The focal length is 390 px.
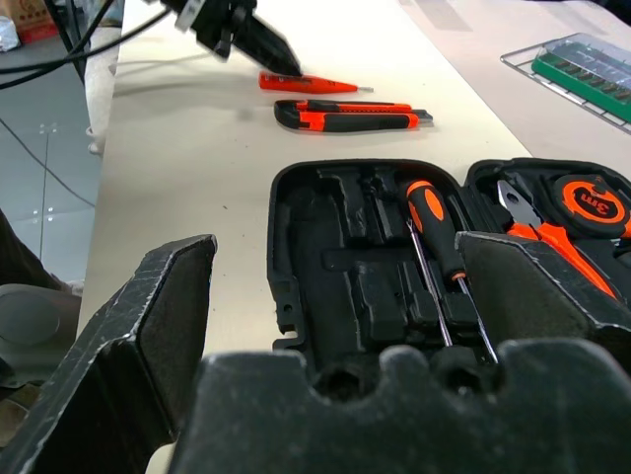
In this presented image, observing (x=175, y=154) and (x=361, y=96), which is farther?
(x=361, y=96)

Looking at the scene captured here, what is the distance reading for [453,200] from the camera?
0.920 ft

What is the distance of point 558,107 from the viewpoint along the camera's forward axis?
440 mm

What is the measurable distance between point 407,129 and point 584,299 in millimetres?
341

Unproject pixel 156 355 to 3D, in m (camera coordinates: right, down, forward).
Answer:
(-0.025, 0.019, 0.062)

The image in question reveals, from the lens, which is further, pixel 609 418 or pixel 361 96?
pixel 361 96

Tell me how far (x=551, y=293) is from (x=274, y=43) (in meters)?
0.373

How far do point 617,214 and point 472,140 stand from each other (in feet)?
0.467

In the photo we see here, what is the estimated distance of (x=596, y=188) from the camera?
290 millimetres

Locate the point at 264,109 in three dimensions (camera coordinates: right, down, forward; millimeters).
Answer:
(-44, -124, 379)

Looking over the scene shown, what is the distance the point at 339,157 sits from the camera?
0.342 metres

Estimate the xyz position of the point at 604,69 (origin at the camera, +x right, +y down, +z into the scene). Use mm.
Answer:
(350, -197, 457)

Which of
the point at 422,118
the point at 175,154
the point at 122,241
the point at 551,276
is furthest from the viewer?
the point at 422,118

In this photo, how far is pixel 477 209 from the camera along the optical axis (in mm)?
270

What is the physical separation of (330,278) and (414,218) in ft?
0.250

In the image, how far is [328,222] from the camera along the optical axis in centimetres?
27.4

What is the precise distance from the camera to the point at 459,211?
0.273m

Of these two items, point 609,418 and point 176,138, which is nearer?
point 609,418

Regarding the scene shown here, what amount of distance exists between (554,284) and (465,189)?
23.5 centimetres

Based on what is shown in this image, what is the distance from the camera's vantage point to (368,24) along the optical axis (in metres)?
0.539

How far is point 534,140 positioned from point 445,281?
24.1cm

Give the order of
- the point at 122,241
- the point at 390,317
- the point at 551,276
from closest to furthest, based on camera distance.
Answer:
the point at 551,276 < the point at 390,317 < the point at 122,241

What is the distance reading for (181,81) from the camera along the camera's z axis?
15.67 inches
